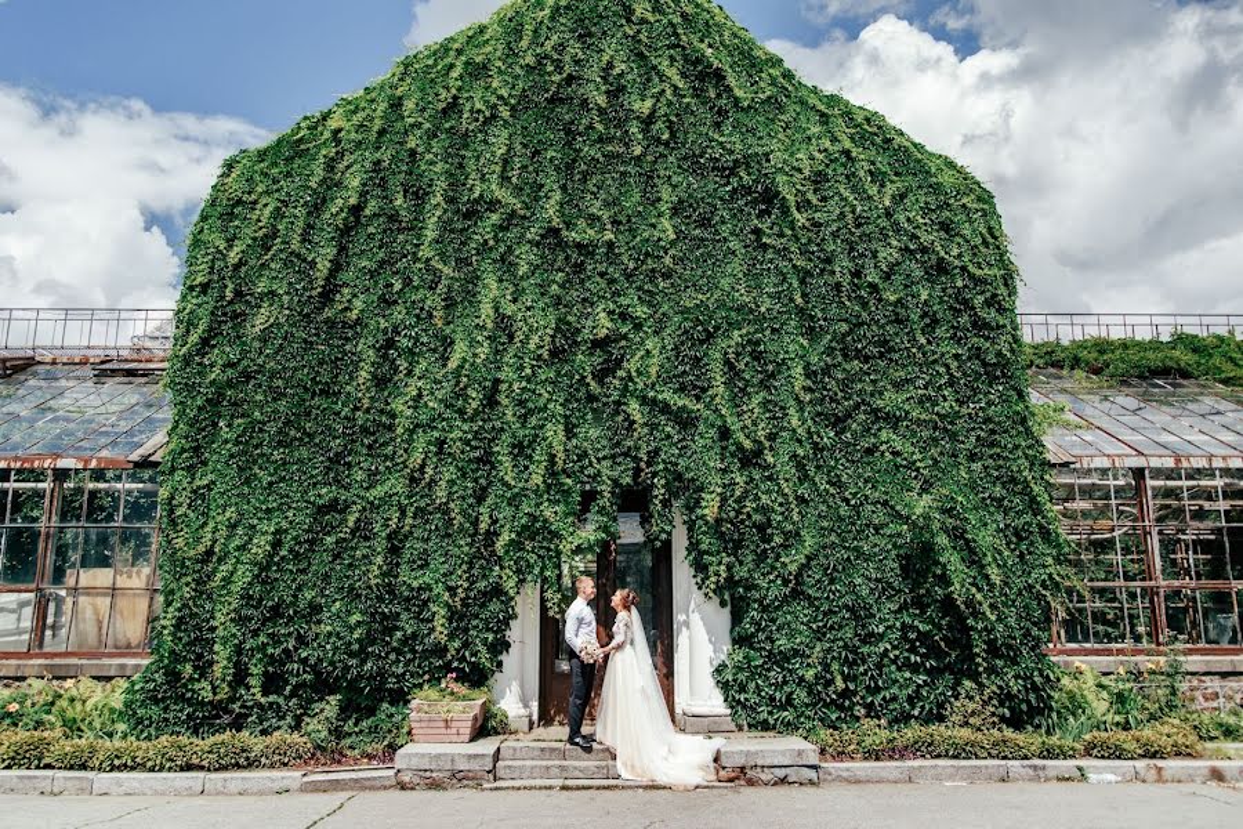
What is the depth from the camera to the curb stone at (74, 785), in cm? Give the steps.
Edge pixels: (52, 783), (92, 784)
True size across the view ≈ 36.2 cm
Size in pixels = √((92 − 52)² + (784 − 783)²) = 40 px
Focal length ≈ 790 px
Depth = focal length × true size / size in pixels = 790 × 36.2 / 40 = 715.0 cm
